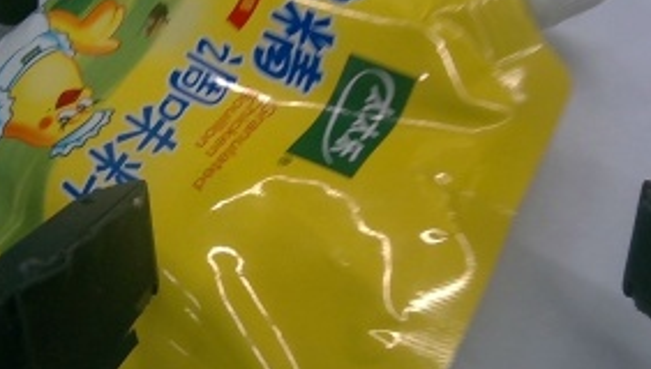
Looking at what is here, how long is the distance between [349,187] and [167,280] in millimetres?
46

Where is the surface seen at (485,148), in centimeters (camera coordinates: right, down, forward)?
(3.8, -0.9, 11.8)

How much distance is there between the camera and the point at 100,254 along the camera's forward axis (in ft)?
0.242

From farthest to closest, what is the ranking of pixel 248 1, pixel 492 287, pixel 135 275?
pixel 248 1 → pixel 492 287 → pixel 135 275

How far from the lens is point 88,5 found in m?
0.160

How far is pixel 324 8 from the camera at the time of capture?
13.8 centimetres

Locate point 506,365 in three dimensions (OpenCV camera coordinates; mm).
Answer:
(39, 39, 107)

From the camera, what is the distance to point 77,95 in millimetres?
144

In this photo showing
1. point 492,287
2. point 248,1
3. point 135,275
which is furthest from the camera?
point 248,1

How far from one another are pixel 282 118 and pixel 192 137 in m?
0.024

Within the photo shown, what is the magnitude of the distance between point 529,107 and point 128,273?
0.316ft

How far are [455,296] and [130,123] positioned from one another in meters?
0.095

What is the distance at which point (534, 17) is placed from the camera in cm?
12.5

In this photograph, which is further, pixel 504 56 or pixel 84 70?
pixel 84 70

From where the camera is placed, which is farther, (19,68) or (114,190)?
(19,68)

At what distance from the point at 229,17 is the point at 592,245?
4.48 inches

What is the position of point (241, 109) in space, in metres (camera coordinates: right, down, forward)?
(-0.022, -0.020, 0.135)

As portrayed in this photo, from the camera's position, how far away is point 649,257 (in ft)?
0.263

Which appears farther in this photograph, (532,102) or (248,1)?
(248,1)

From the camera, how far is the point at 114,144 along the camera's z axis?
134 millimetres

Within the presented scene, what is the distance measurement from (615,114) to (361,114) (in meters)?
0.066

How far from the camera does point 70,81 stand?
14.7cm

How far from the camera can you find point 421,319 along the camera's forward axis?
0.339ft
